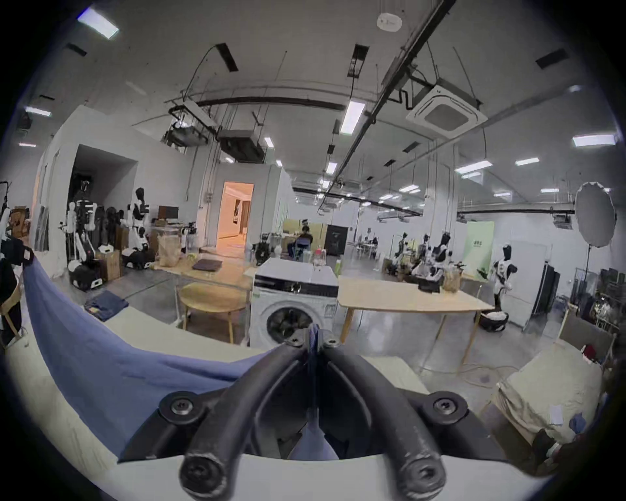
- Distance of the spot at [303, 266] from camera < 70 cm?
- no
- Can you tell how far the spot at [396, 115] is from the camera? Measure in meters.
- 4.319 m
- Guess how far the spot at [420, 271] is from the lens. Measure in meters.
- 4.593 m
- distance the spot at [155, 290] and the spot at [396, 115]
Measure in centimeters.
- 719.2 cm
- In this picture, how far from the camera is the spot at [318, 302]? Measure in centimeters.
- 121.1 cm
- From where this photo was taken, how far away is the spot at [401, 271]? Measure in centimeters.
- 529.7 cm
